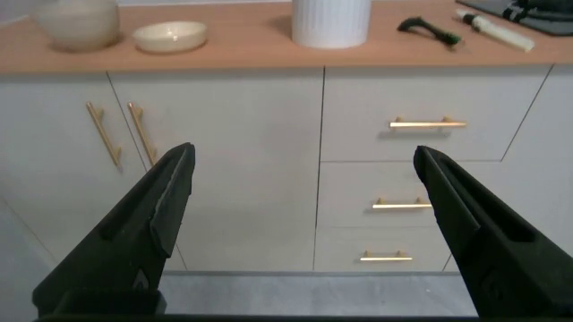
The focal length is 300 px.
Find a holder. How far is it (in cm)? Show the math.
Position in the image: (331, 22)
Opposite edges: (292, 24), (368, 24)
Size in the image = 368 - 292 = 76 px
Physical size ≈ 13.1 cm
Depth = focal length * physical size / size in the image = 300 * 13.1 / 76 = 51.7 cm
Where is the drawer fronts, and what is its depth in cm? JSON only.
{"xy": [428, 122], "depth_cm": 55.9}
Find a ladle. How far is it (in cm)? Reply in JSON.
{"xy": [430, 29], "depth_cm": 54.7}
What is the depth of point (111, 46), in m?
0.55
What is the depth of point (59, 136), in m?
0.60
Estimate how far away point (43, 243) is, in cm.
84.1
